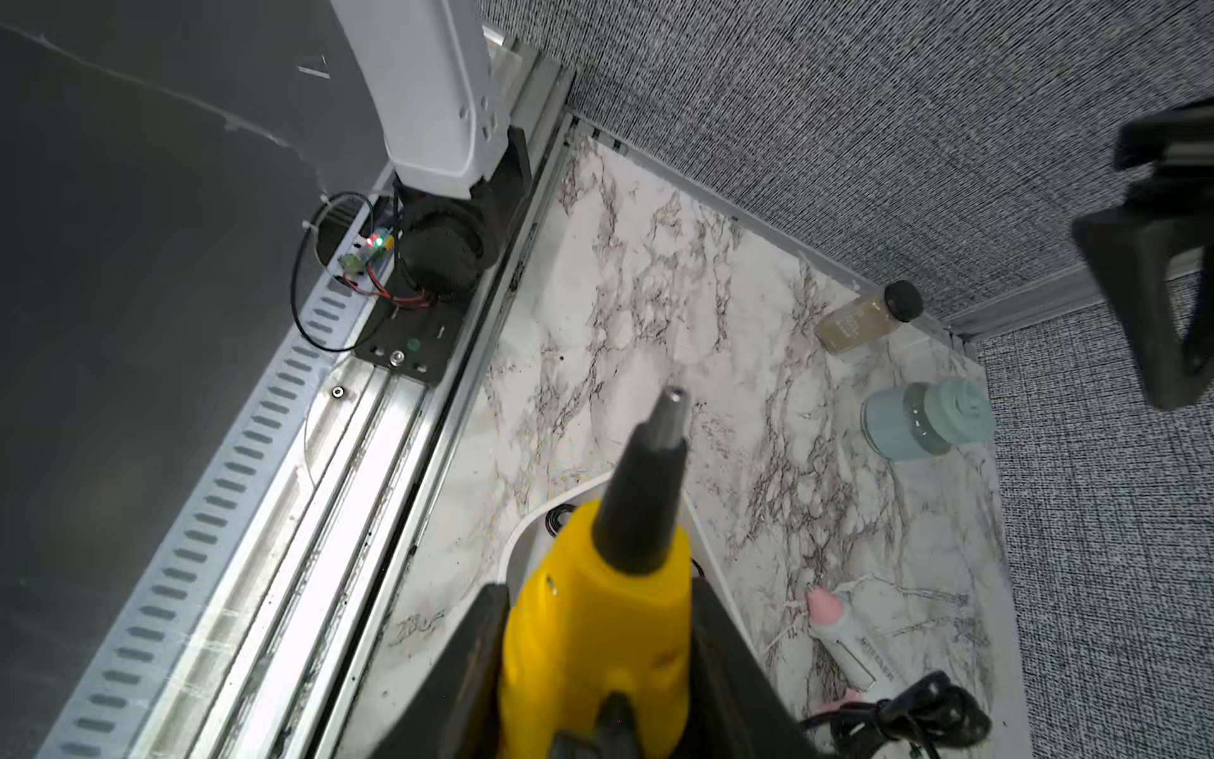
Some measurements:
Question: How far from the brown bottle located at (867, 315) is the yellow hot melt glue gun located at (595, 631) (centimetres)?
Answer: 54.1 cm

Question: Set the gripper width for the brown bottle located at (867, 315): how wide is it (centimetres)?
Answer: 5.1 cm

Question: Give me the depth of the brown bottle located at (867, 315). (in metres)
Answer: 0.493 m

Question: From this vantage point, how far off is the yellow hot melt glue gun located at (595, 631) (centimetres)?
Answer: 6.8 cm

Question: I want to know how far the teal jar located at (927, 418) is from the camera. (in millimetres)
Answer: 458 mm

